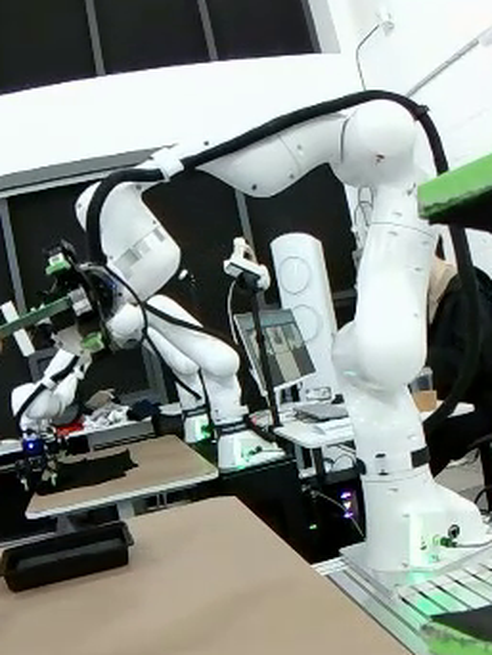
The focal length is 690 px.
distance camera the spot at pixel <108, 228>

About 1.00m from the camera.

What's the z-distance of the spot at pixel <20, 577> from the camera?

The spot at pixel <20, 577> sits about 0.83m away.

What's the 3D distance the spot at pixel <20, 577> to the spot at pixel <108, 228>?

Somewhere around 0.50m.

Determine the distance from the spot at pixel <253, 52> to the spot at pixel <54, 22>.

Close to 1.56m.

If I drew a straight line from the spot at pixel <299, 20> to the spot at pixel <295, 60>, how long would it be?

It comes to 0.52m.

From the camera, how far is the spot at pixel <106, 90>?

Estimated at 4.78m.

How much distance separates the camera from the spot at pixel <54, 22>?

4.85m.

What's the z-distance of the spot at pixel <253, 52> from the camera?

Somewhere near 5.24m.

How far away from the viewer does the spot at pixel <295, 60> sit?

Roughly 5.14m from the viewpoint.

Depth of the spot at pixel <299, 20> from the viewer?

Roughly 5.36m.

